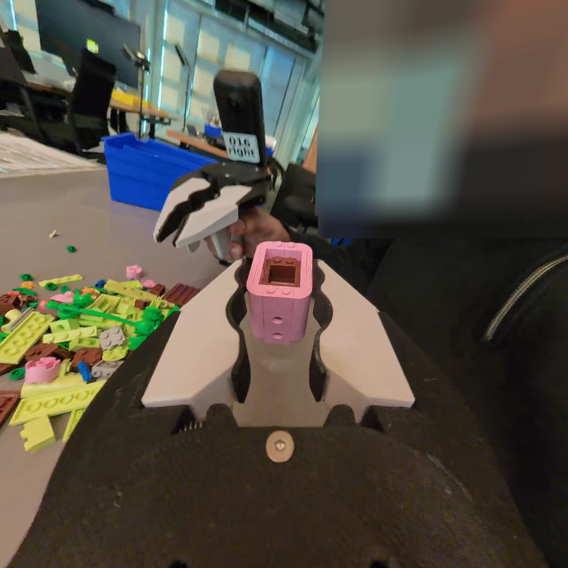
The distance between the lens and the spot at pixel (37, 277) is 24 centimeters.
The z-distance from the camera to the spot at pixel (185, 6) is 498 centimeters.
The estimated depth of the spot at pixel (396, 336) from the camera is 8 centimeters.
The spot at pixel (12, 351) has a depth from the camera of 16 centimeters.
